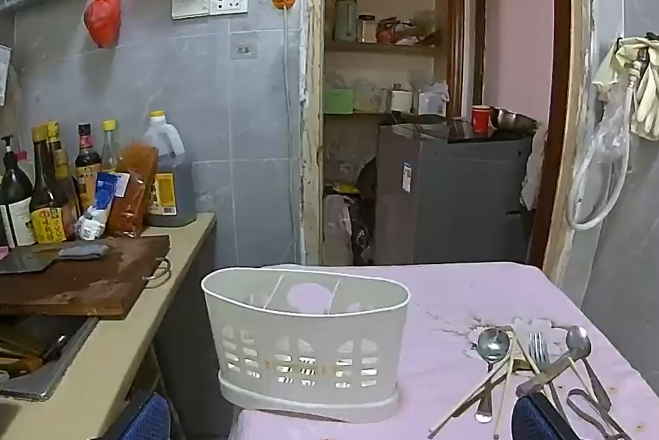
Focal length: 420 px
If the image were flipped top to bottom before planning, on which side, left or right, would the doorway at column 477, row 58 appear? right
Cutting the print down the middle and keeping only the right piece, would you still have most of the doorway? yes
